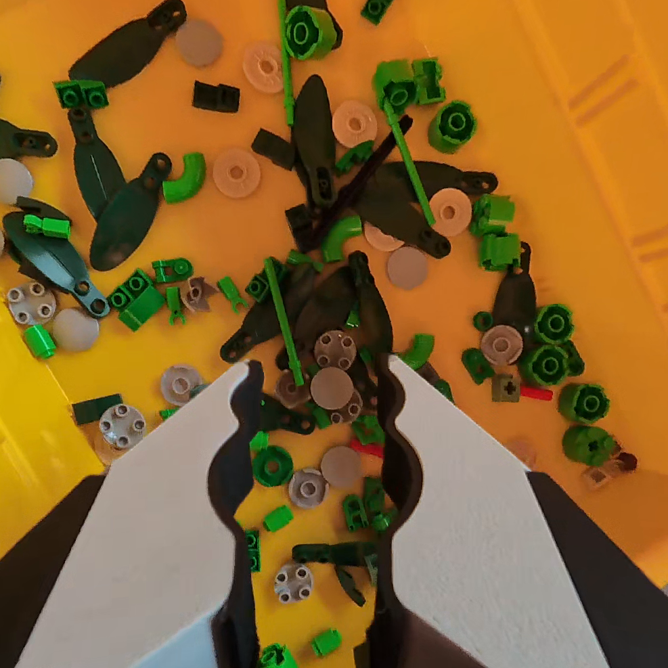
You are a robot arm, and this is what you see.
<question>How much more distant from the viewpoint is the spot at pixel (296,279) than the spot at pixel (432,551)?
Options: 23 centimeters | 13 centimeters</question>
<answer>13 centimeters</answer>
<question>Work out how far the spot at pixel (78,164) is from the spot at pixel (296,279).
Options: 18 centimeters | 4 centimeters | 8 centimeters</question>
<answer>8 centimeters</answer>
<question>Distance between the spot at pixel (516,126) and the spot at pixel (305,386) please
Options: 20 centimeters | 12 centimeters</question>
<answer>12 centimeters</answer>
